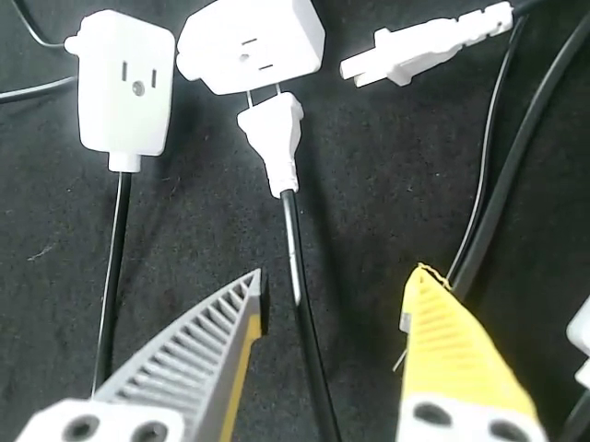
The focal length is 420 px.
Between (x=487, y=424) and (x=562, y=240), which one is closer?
(x=487, y=424)

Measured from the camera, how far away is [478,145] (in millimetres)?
143

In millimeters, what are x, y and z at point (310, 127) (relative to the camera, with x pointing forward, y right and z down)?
(167, 10, -35)

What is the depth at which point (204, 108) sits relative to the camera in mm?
187

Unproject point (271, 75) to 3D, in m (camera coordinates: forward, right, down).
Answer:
(0.164, -0.005, -0.055)

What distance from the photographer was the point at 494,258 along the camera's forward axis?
0.135 metres

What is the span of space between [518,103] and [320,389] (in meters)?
0.114

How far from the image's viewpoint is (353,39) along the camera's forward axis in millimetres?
168

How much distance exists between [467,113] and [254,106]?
0.078 metres

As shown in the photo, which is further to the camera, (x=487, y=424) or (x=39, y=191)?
(x=39, y=191)

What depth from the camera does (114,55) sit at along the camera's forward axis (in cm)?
15.4

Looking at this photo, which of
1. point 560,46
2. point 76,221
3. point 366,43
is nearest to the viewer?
point 560,46

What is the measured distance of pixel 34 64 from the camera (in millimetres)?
234

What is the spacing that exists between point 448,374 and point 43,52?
0.254 m

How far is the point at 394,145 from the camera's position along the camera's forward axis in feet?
0.504

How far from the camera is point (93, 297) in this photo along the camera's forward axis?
0.621 ft

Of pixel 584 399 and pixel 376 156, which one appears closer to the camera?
pixel 584 399

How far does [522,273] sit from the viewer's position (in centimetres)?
13.2

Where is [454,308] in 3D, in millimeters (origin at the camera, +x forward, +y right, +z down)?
(106, 43, 23)

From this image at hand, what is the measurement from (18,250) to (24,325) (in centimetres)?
3.7

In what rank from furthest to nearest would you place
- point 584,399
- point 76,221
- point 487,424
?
point 76,221, point 584,399, point 487,424

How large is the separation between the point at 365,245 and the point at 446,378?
70 mm

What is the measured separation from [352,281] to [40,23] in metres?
0.229
